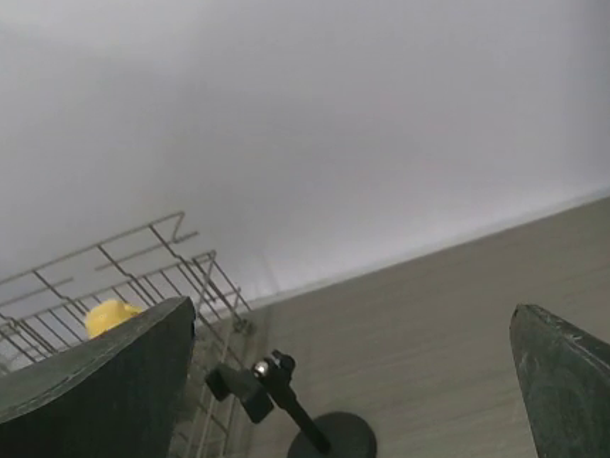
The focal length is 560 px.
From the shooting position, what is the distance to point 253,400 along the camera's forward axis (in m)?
0.518

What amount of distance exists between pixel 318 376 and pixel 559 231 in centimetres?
40.2

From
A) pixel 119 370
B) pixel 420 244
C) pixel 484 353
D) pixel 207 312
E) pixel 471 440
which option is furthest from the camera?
pixel 207 312

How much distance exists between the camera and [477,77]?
72.9 cm

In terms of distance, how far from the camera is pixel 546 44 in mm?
696

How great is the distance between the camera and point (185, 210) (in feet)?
2.911

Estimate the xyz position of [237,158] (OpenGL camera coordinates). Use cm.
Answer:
(-9.6, 10.3, -82.7)

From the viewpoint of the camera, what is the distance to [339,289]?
2.911ft

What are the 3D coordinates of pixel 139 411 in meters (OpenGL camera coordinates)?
(-0.034, -0.038, -0.117)

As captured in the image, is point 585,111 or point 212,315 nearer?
point 585,111

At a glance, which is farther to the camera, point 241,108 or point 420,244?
point 420,244

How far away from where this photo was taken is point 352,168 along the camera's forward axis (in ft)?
2.694

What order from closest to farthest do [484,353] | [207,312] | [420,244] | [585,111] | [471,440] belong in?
1. [471,440]
2. [484,353]
3. [585,111]
4. [420,244]
5. [207,312]

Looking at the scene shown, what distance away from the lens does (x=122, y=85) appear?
77.7cm

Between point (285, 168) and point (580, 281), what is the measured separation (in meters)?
0.439

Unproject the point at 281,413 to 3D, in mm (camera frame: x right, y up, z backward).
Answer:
(-31, -245, -736)

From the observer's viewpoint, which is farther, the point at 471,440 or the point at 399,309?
the point at 399,309

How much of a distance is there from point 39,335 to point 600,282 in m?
0.969

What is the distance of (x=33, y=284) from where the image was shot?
1.004 metres

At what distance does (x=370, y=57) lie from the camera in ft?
2.384

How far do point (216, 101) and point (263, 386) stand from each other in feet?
1.350

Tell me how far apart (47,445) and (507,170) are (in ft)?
2.638

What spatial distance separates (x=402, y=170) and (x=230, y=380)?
417 millimetres
